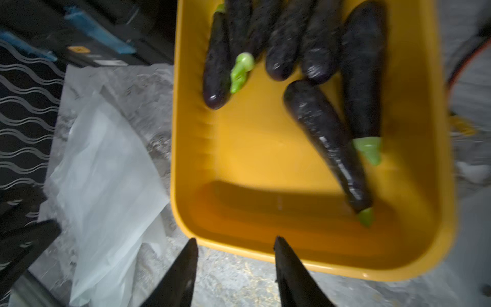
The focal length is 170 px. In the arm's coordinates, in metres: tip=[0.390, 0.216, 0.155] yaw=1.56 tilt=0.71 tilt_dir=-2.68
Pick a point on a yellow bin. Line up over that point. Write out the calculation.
Yellow bin: at (254, 188)
Going straight down, the gripper lands at: (278, 208)
Error right in the image ≈ -0.032 m
Error up in the image ≈ 0.024 m
Image right, in the arm's axes = (cos(yaw), sin(yaw)) = (cos(1.56), sin(1.56)) = (0.011, 1.000)
Image up, in the arm's axes = (-sin(yaw), cos(yaw)) = (-1.000, 0.011)
Move = error right × image right + error up × image up = -0.032 × (0.011, 1.000) + 0.024 × (-1.000, 0.011) = (-0.024, -0.032) m
Target = tip + move = (0.390, 0.216) + (-0.024, -0.032) = (0.366, 0.184) m
Distance to move = √((-0.024)² + (-0.032)²) = 0.040 m
Lined up already (within 0.02 m)? 0.040 ≥ 0.02, so no
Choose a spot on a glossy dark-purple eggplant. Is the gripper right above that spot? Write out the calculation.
Glossy dark-purple eggplant: at (219, 61)
Going straight down, the gripper lands at: (278, 208)
Error right in the image ≈ -0.068 m
Error up in the image ≈ 0.183 m
Image right, in the arm's axes = (cos(yaw), sin(yaw)) = (cos(1.56), sin(1.56)) = (0.011, 1.000)
Image up, in the arm's axes = (-sin(yaw), cos(yaw)) = (-1.000, 0.011)
Move = error right × image right + error up × image up = -0.068 × (0.011, 1.000) + 0.183 × (-1.000, 0.011) = (-0.184, -0.066) m
Target = tip + move = (0.390, 0.216) + (-0.184, -0.066) = (0.206, 0.150) m
Distance to move = √((-0.184)² + (-0.066)²) = 0.195 m
Lined up (within 0.02 m)? 0.195 ≥ 0.02, so no
